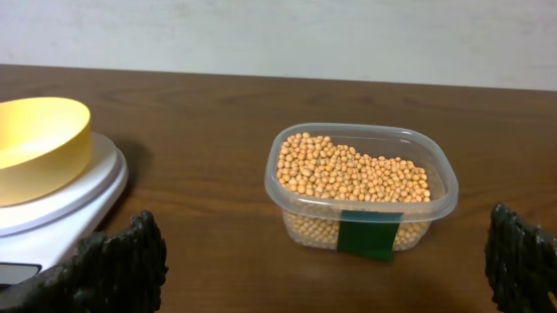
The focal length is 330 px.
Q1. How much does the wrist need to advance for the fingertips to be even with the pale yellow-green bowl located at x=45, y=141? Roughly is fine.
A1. 22 centimetres.

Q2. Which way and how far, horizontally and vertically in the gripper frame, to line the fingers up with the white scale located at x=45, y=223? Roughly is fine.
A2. 23 centimetres left, 11 centimetres down.

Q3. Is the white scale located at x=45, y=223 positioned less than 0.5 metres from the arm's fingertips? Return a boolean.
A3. True

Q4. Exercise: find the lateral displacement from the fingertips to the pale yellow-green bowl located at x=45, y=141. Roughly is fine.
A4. 28 centimetres left.

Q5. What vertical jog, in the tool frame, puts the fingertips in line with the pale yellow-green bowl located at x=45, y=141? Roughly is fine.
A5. 7 centimetres down.

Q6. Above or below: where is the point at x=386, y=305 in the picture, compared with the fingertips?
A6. Below.

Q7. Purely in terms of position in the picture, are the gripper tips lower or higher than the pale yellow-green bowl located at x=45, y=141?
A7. Lower.

